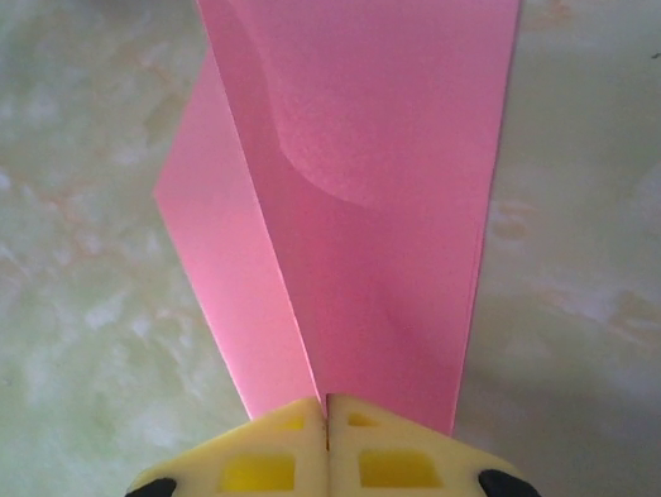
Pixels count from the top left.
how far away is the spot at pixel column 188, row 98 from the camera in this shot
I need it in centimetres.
16.0 cm
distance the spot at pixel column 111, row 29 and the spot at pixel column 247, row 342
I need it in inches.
5.6 in
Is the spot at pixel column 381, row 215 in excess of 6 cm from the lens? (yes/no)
Yes
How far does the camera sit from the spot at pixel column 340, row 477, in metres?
0.065 m
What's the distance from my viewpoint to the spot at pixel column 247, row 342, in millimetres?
124 mm
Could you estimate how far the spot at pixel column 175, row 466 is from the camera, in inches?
2.7 in
